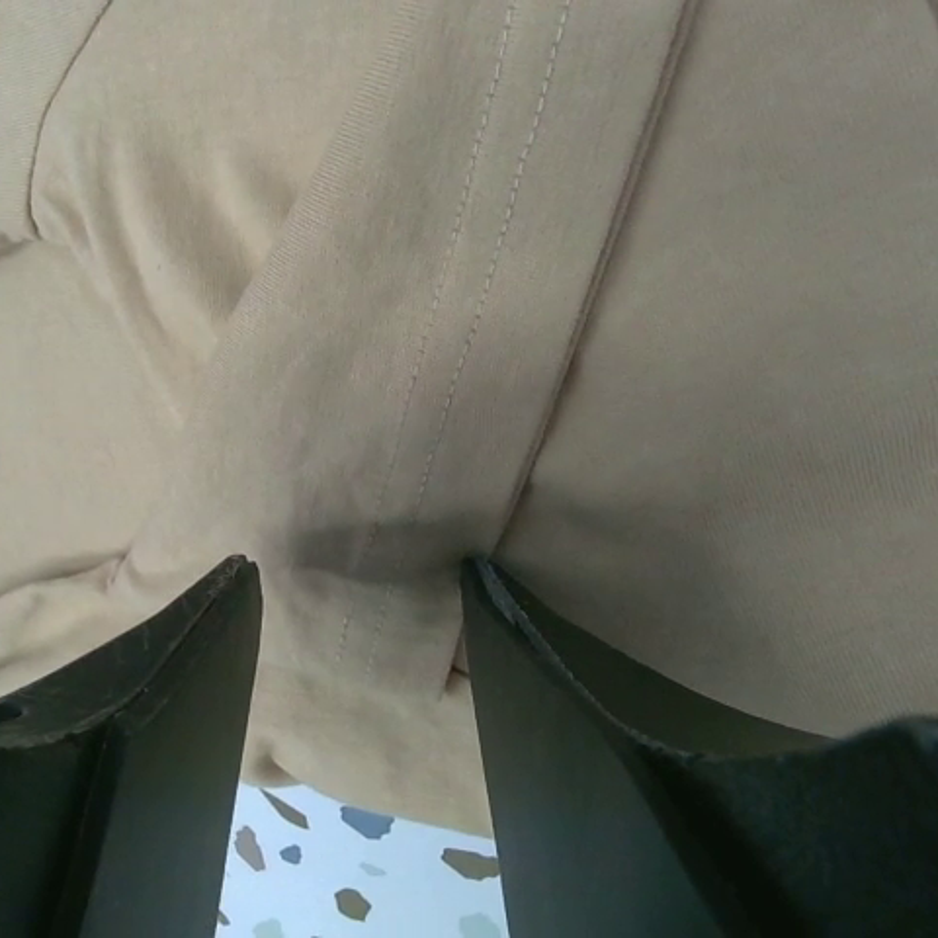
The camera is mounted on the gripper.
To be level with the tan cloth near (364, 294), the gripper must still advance 36mm.
